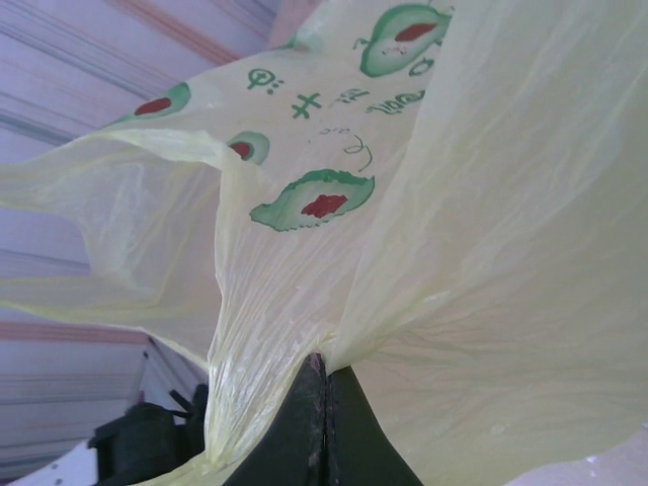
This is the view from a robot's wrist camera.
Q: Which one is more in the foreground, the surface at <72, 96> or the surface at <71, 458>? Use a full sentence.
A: Looking at the surface at <72, 96> and the surface at <71, 458>, the camera sits closer to the surface at <71, 458>.
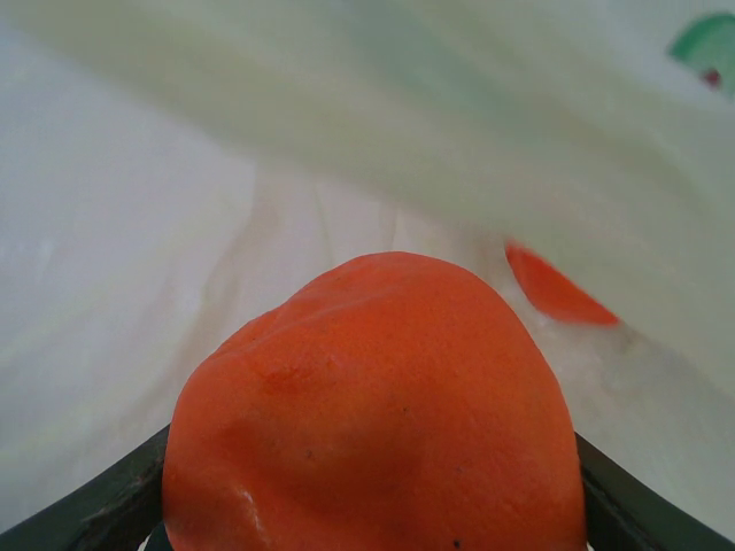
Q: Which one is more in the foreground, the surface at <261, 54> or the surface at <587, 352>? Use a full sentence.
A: Looking at the surface at <261, 54> and the surface at <587, 352>, the camera sits closer to the surface at <587, 352>.
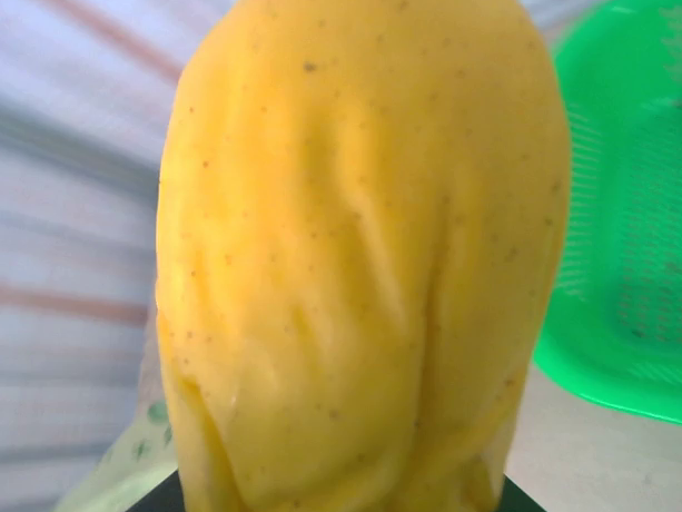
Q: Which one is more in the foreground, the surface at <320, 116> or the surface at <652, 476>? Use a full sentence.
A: Looking at the surface at <320, 116> and the surface at <652, 476>, the camera sits closer to the surface at <320, 116>.
